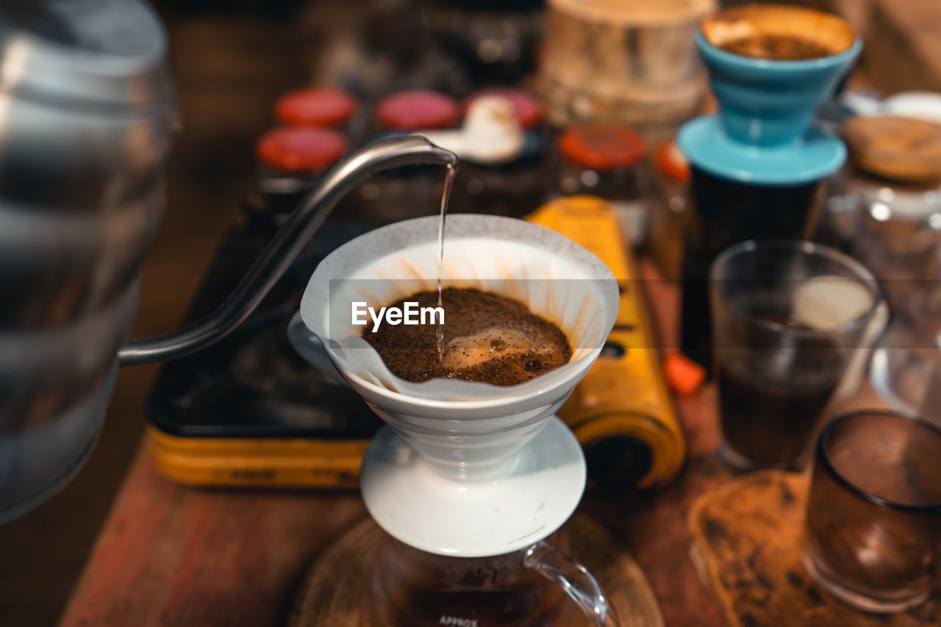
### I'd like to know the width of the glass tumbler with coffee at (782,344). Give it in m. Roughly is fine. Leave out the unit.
0.07

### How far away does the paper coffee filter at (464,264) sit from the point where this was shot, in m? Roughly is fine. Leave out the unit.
0.43

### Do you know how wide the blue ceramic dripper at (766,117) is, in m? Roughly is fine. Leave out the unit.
0.10

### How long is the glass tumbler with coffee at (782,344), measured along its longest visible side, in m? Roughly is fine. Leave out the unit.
0.12

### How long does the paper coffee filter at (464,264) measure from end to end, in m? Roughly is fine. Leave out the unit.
0.12

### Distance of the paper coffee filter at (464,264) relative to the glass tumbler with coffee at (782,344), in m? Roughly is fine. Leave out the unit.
0.18

